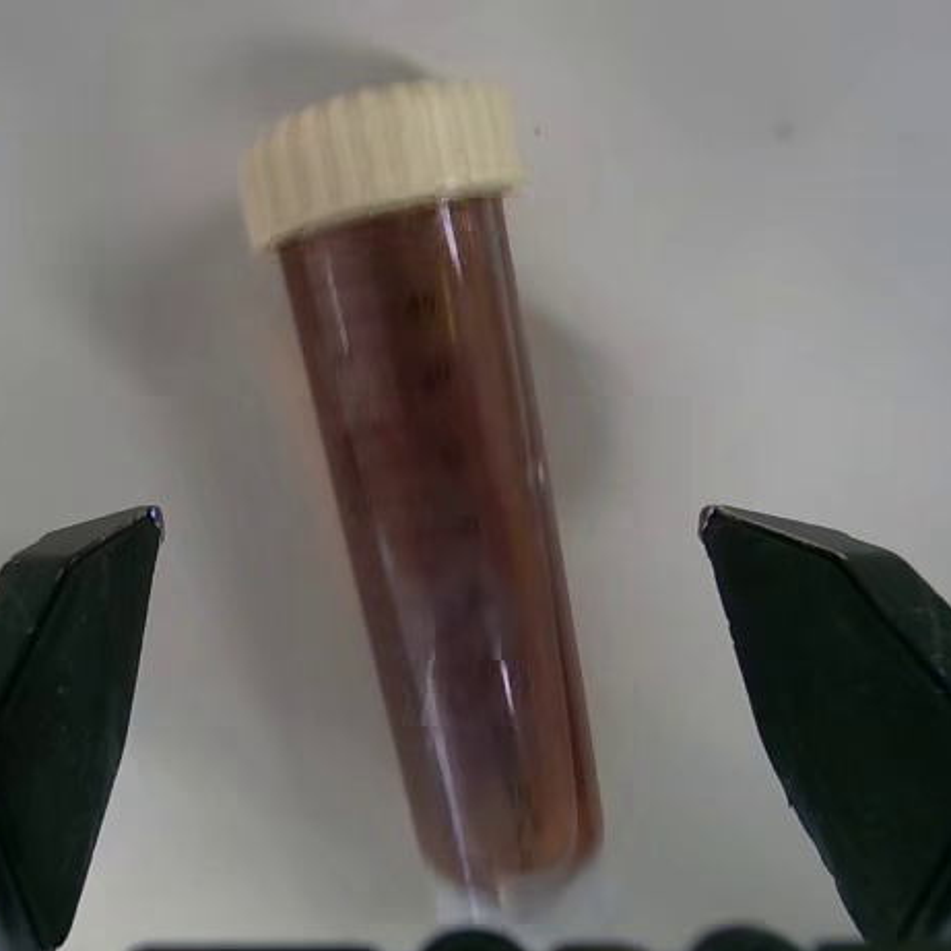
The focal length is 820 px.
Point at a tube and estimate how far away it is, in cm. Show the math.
Location: (436, 537)
Endpoints: (367, 90), (472, 896)
Size in the image = √((472 - 367)² + (896 - 90)²) = 813 px
Physical size ≈ 10.6 cm
Depth = focal length · physical size / size in the image = 820 · 10.6 / 813 = 10.7 cm
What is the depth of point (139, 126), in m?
0.110
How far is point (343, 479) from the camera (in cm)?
10.8
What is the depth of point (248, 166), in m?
0.101
